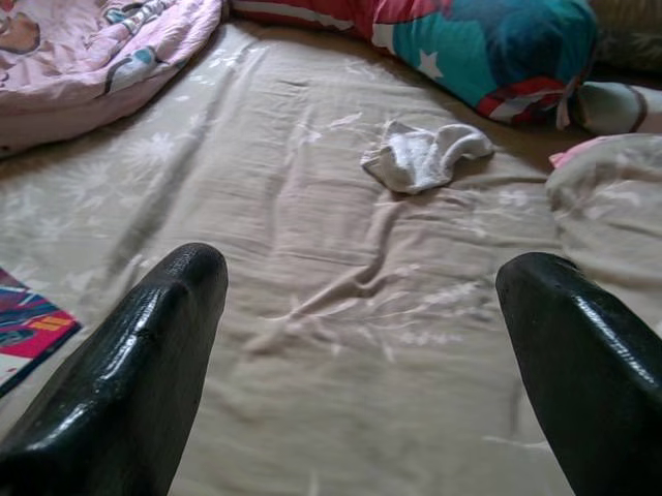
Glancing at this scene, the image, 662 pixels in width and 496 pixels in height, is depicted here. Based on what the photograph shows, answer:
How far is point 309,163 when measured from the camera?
54.7cm

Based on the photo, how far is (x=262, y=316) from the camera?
38.6 centimetres

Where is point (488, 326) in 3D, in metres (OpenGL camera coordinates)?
(0.144, -0.073, -0.391)

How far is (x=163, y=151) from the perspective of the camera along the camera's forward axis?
54.4cm

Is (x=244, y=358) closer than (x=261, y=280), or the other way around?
(x=244, y=358)

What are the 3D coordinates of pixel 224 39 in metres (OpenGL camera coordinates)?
(-0.211, 0.399, -0.783)

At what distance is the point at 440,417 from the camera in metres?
0.33

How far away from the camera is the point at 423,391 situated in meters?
0.34

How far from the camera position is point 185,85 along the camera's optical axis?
66.3 centimetres

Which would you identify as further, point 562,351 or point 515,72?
point 515,72

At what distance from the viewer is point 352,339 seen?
375 millimetres

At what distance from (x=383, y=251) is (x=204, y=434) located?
24.8cm

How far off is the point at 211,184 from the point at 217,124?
0.438ft

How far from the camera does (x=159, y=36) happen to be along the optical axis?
0.67 m

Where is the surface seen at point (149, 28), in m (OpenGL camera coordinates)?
(-0.324, 0.385, -0.714)

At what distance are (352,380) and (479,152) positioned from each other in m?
0.37

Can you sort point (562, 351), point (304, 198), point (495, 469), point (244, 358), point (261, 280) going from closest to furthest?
point (562, 351) → point (495, 469) → point (244, 358) → point (261, 280) → point (304, 198)

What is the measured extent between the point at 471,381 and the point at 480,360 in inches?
0.95

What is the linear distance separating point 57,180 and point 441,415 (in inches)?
19.80

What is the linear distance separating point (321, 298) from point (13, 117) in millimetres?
432

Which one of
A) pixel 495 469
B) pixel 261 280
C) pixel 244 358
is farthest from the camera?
pixel 261 280

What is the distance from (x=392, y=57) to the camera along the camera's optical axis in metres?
0.74

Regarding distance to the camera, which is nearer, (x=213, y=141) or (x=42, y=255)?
(x=42, y=255)
